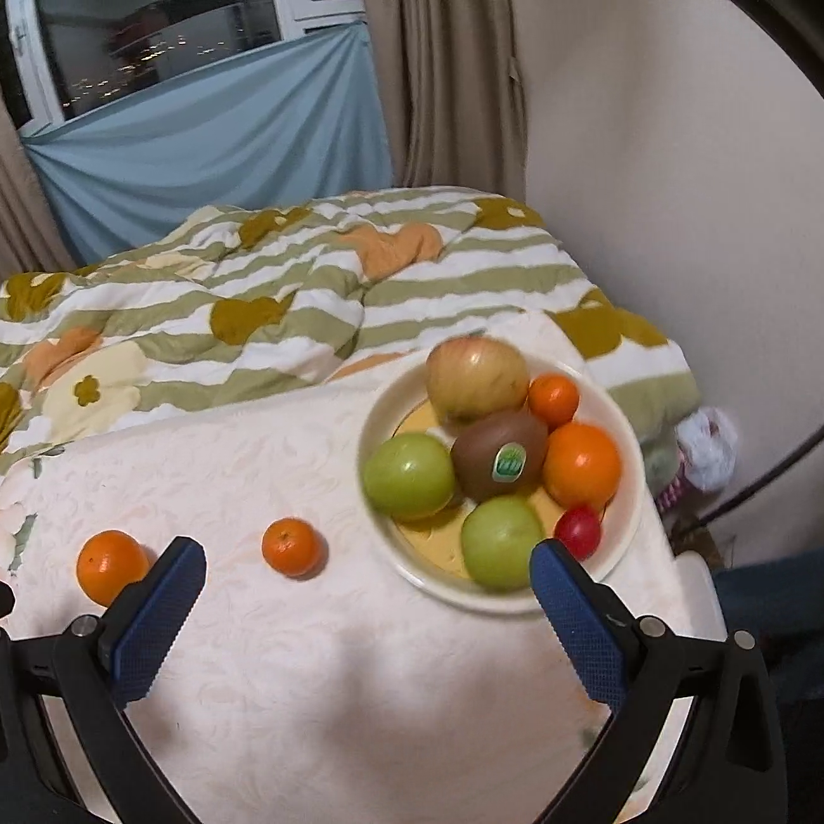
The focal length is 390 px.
Is the apple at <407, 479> narrow enough to go between the gripper's fingers at their full opening of 9.7 centimeters? Format: JSON
Answer:
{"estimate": true}
Hey, how would you shift the white bowl at <407, 390> so it ends up where the kiwi at <499, 453> is? Use the camera's left/right, up/down and forward/back. Measure in cm. Roughly is fine. Positive means right and up and forward. Format: JSON
Answer:
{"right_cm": 4, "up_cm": -4, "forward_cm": -8}
